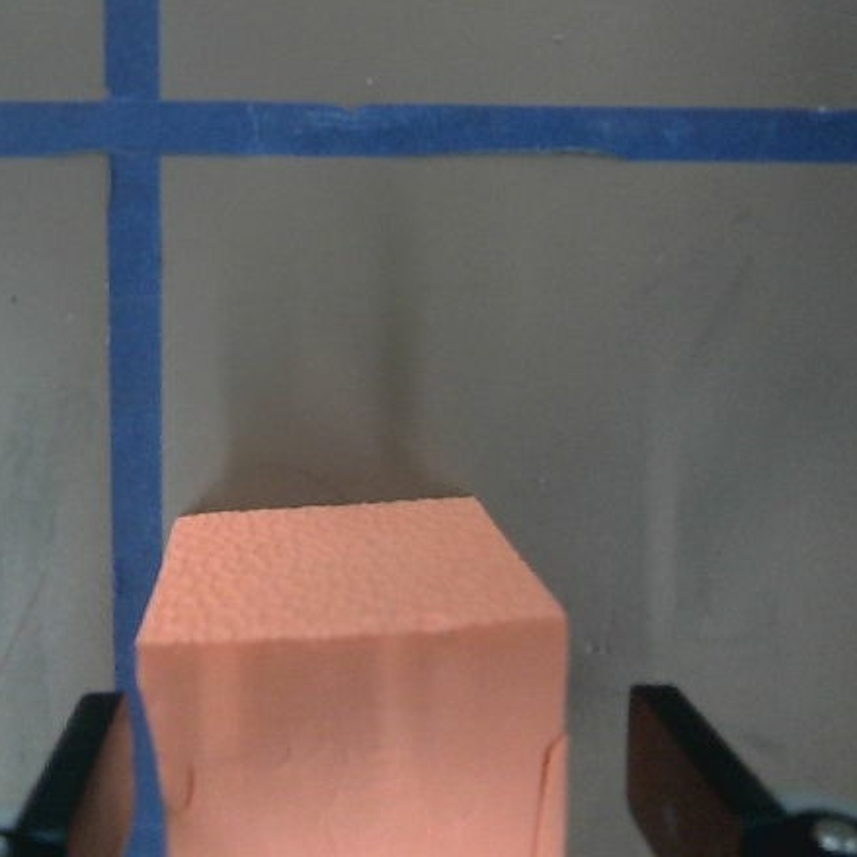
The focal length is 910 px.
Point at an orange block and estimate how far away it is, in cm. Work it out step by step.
Location: (352, 666)
Endpoints: (139, 677), (565, 677)
Size in the image = 565 - 139 = 426 px
Physical size ≈ 5.8 cm
Depth = focal length * physical size / size in the image = 910 * 5.8 / 426 = 12.4 cm
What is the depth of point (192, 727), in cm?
12.3
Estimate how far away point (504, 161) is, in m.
0.169
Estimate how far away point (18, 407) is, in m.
0.173
